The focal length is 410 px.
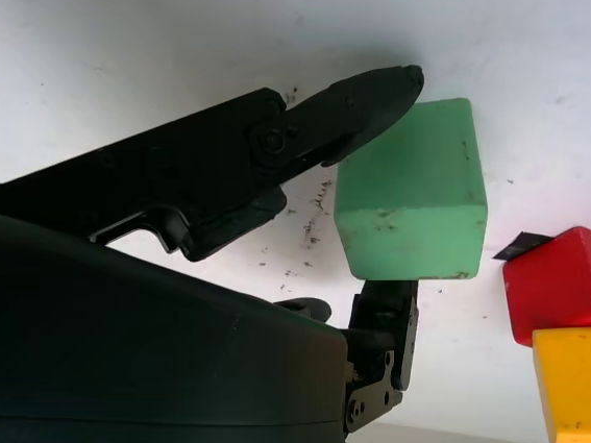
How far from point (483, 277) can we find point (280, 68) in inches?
7.13

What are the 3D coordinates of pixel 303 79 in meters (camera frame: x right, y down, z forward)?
(0.003, -0.051, 0.147)

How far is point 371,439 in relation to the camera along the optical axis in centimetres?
70.5

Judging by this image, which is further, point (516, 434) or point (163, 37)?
point (516, 434)

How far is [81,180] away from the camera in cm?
7.3

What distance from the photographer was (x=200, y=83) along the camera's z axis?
155mm

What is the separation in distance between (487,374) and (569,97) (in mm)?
350

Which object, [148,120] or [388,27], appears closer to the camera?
[388,27]

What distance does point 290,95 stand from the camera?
15.3 cm

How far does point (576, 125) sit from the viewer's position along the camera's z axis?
0.144 m

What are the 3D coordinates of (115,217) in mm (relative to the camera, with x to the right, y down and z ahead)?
(-32, -1, 75)

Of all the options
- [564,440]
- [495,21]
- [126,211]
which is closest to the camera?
[126,211]

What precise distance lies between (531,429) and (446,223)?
0.652 metres

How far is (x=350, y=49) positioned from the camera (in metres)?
0.134

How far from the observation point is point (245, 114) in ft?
0.293

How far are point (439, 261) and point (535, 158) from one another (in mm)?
67

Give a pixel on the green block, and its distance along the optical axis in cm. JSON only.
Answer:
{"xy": [411, 200], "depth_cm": 12.0}

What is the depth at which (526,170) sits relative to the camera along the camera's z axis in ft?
0.544
